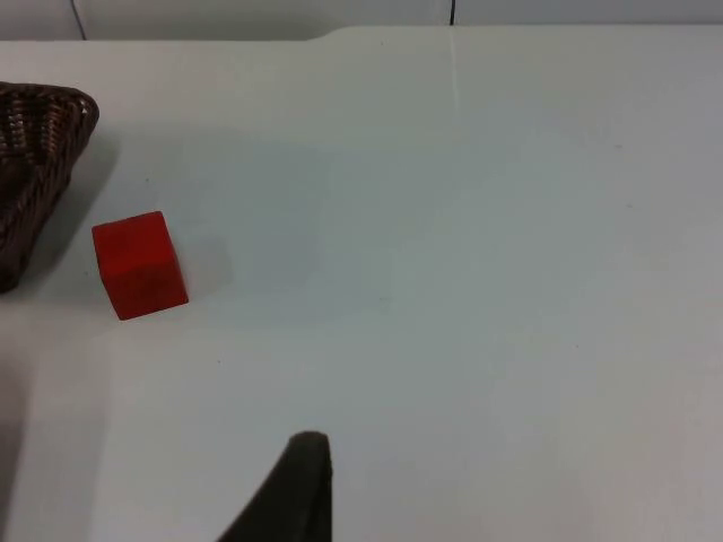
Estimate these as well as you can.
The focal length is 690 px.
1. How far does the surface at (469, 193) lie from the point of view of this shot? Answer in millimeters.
Maybe 565 mm.
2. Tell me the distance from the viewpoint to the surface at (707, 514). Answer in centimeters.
It's 39.1 cm away.
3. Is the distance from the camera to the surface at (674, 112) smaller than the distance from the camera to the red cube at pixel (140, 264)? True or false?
False
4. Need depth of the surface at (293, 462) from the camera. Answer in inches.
It's roughly 4.0 in from the lens.
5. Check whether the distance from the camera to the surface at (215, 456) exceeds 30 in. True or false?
False
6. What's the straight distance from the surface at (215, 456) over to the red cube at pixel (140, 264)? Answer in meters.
It comes to 0.136 m.
